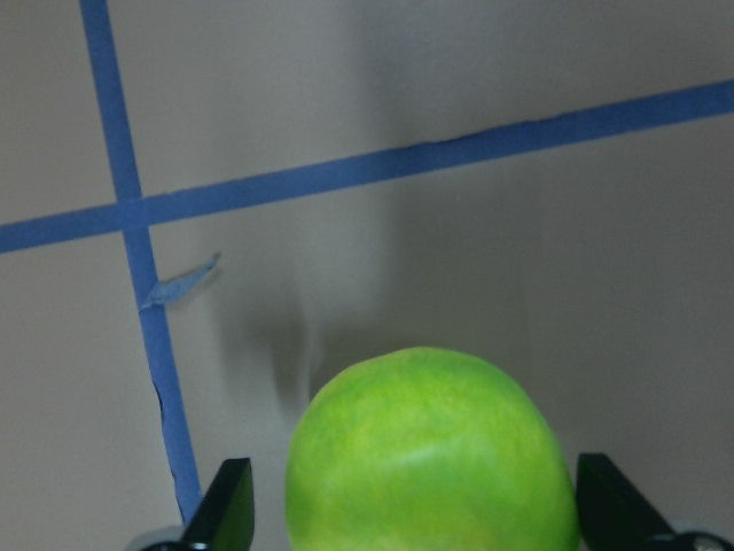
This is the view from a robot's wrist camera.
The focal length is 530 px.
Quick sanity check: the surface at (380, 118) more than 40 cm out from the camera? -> No
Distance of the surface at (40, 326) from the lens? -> 19 cm
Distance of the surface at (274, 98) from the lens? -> 18 cm
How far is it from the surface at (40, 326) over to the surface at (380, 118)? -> 14 cm
